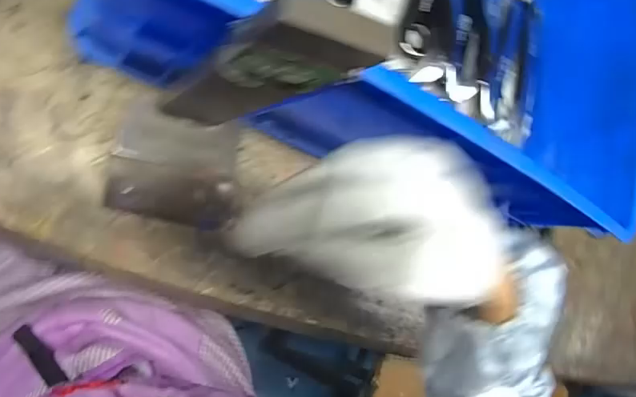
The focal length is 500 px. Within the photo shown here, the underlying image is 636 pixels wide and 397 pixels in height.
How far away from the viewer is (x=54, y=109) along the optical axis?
0.35 metres

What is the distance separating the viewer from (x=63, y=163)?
14.02 inches

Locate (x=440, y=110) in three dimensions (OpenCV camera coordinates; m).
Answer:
(0.073, -0.050, 0.281)

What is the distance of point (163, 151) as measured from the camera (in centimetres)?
35.7

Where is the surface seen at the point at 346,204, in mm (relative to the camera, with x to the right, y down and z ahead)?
(11, 2, 198)

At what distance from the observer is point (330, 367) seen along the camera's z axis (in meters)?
1.32

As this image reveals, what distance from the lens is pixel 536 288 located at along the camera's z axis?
0.30m

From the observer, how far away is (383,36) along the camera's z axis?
18.2cm

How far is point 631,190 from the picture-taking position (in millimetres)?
427

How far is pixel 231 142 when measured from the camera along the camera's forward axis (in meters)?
0.39

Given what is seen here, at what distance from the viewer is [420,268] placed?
0.707 feet
